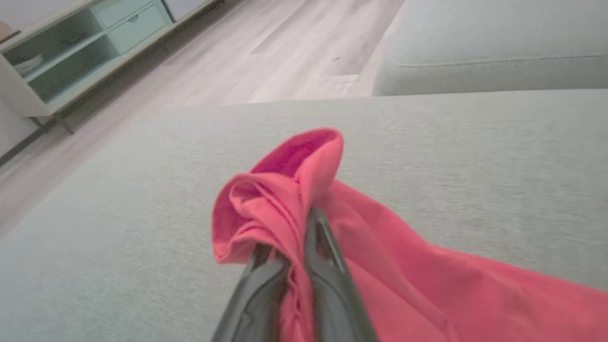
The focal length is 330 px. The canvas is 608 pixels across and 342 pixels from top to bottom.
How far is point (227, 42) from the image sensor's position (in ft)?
6.916

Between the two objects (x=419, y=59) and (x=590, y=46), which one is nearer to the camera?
(x=590, y=46)

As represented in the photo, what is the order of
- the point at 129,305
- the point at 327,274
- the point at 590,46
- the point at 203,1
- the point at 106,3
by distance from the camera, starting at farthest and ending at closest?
1. the point at 203,1
2. the point at 106,3
3. the point at 590,46
4. the point at 129,305
5. the point at 327,274

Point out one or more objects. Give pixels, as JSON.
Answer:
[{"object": "red garment", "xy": [398, 287]}]

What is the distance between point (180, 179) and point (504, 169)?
0.321 meters

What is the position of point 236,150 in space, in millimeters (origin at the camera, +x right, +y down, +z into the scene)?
(-79, -24, 390)

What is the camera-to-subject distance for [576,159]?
9.45 inches

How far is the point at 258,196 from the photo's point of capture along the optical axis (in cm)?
10.0

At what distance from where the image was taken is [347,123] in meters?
0.370

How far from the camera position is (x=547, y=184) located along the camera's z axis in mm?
229

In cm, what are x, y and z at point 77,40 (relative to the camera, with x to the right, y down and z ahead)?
(-129.3, -74.8, 186.2)

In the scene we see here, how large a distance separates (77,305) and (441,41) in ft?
1.864

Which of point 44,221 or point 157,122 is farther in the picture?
point 157,122

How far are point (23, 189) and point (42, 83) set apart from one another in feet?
2.050

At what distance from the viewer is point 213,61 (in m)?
1.909

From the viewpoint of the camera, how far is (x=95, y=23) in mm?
1842

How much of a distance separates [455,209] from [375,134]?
0.125m

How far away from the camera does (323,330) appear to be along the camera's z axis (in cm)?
6.3
